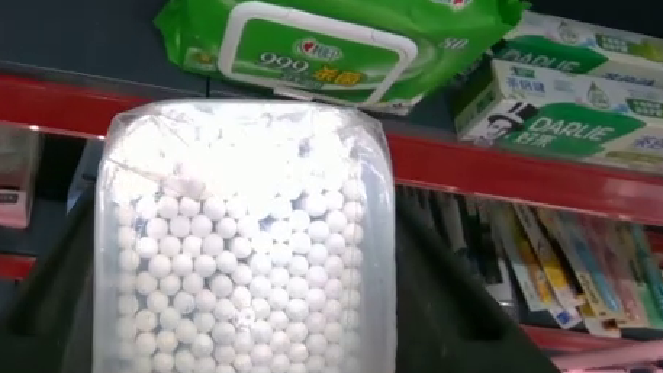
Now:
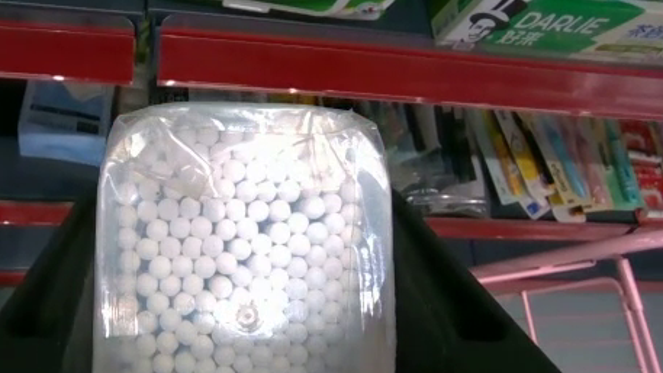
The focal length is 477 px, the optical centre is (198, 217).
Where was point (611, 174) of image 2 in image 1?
[644, 291]
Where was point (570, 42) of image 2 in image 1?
[581, 147]
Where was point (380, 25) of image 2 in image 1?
[409, 120]
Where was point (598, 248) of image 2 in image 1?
[628, 352]
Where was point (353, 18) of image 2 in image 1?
[385, 111]
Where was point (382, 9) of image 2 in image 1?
[410, 105]
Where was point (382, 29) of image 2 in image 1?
[410, 123]
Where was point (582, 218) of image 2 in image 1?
[617, 333]
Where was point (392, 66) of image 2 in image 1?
[419, 155]
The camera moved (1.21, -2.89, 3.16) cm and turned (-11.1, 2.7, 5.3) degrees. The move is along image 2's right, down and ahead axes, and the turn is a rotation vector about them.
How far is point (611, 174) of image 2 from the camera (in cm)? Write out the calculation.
In image 1: (644, 291)
Lens distortion: too large to triangulate
Depth ≈ 77.2 cm
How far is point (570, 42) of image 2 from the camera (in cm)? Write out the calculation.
In image 1: (581, 147)
Lens distortion: too large to triangulate
Depth ≈ 31.5 cm
